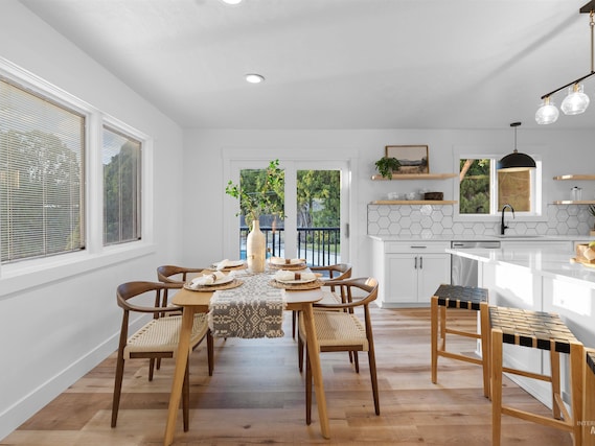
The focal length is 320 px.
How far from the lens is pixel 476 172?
4.51 m

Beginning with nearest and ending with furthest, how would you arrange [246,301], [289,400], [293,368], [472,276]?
[246,301] → [289,400] → [293,368] → [472,276]

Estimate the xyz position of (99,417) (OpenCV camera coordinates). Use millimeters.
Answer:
(-1108, 1089, 1790)

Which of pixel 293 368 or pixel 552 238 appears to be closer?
pixel 293 368

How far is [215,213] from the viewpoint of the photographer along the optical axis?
434 cm

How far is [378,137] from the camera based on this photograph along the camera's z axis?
14.4ft

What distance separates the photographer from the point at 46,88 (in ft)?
6.48

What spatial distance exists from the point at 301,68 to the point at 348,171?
2.10 m

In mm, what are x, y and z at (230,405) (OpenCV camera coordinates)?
(-398, 1087, 1910)

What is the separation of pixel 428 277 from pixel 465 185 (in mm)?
1527

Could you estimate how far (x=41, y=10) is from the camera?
1799 mm

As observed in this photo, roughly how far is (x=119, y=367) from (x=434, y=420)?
5.67ft

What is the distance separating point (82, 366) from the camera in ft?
7.30

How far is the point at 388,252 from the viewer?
389cm

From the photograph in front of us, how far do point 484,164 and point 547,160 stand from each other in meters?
0.84

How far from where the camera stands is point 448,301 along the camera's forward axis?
2.05m

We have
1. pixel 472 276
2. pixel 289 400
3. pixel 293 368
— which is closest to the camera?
pixel 289 400

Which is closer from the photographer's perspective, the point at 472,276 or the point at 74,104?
the point at 74,104

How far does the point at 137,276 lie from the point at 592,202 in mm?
5493

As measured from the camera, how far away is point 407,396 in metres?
2.02

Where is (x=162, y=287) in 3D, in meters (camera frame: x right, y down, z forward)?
(-0.84, 0.40, 2.00)

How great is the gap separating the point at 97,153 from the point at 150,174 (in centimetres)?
91

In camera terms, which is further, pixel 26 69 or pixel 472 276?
pixel 472 276
